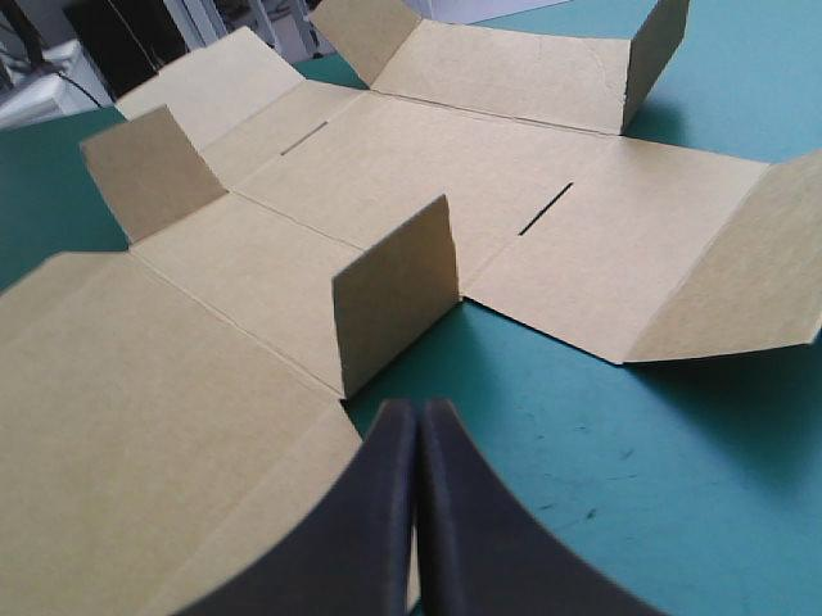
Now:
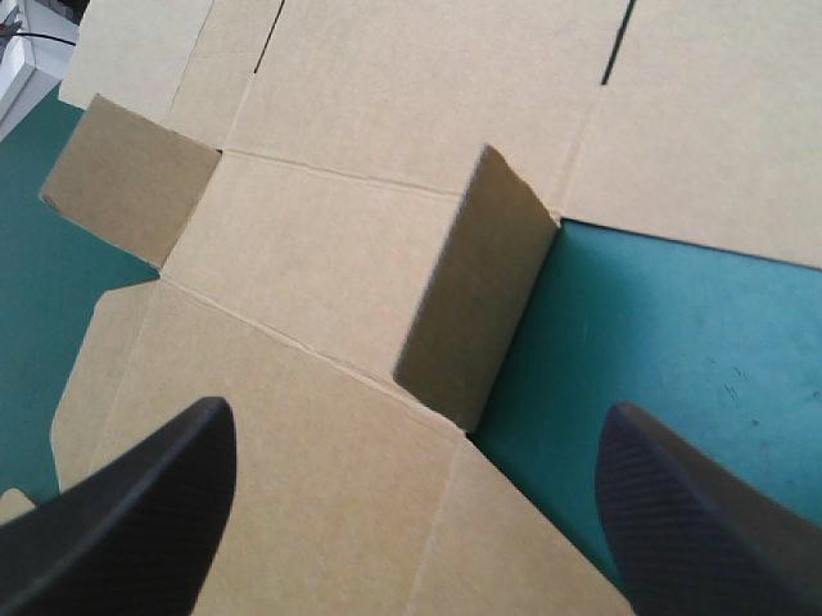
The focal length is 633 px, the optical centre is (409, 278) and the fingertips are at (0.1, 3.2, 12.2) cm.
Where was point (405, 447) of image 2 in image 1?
[287, 401]
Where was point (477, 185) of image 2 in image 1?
[423, 215]
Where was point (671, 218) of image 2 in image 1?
[532, 314]
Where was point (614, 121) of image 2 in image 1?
[519, 255]
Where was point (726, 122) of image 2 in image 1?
[584, 275]
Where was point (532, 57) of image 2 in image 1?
[482, 208]
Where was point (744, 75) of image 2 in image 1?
[603, 254]
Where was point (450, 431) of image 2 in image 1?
[328, 396]
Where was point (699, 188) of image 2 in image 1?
[555, 303]
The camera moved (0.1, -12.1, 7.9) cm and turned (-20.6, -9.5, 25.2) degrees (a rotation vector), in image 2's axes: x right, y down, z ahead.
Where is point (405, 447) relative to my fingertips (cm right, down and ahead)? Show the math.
Match in image 1: (287, 401)
Lens distortion: small
Without the rotation = (287, 401) rotated by (20.6, 9.5, -25.2) degrees = (405, 194)
Disparity in y = 194 - 447 = -253 px
Pixels from centre = 194 - 278 = -84 px
Depth = (focal length · move down - pixels from centre · move ahead) / disparity = (633 · (-12.1) - (-84) · 7.9) / (-253) = (-7659.3 - (-663.6)) / (-253) = -6995.7 / (-253) = 27.7 cm
Right of the camera = (x - centre x) · depth / focal length = (405 - 409) · 27.7 / 633 = -0.2 cm
Down from the camera = (y - centre y) · depth / focal length = (447 - 278) · 27.7 / 633 = 7.4 cm
Offset = (right, down, depth) - fingertips = (-0.2, 7.4, 27.7) - (0.1, 3.2, 12.2) = (-0.3, 4.2, 15.5) cm
Between the fingers? no
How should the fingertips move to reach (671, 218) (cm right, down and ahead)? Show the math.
Match in image 1: (532, 314)
Lens distortion: small
Without the rotation = (532, 314) rotated by (20.6, 9.5, -25.2) degrees = (606, -6)
Disparity in y = -6 - 218 = -224 px
Pixels from centre = -6 - 278 = -284 px
Depth = (focal length · move down - pixels from centre · move ahead) / disparity = (633 · (-12.1) - (-284) · 7.9) / (-224) = (-7659.3 - (-2243.6)) / (-224) = -5415.7 / (-224) = 24.2 cm
Right of the camera = (x - centre x) · depth / focal length = (671 - 409) · 24.2 / 633 = 10.0 cm
Down from the camera = (y - centre y) · depth / focal length = (218 - 278) · 24.2 / 633 = -2.3 cm
Offset = (right, down, depth) - fingertips = (10.0, -2.3, 24.2) - (0.1, 3.2, 12.2) = (9.9, -5.5, 12.0) cm
Between the fingers? no
